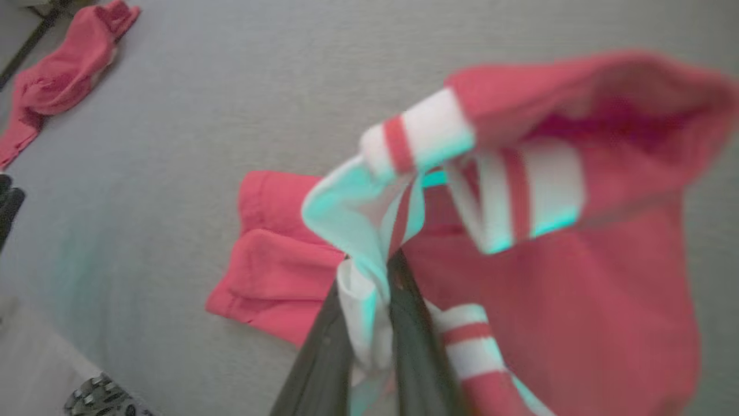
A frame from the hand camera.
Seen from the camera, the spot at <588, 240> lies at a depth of 16.0 centimetres.
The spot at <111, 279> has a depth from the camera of 25.4 centimetres.
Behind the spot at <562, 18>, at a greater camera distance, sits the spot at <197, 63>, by 8.6 centimetres.
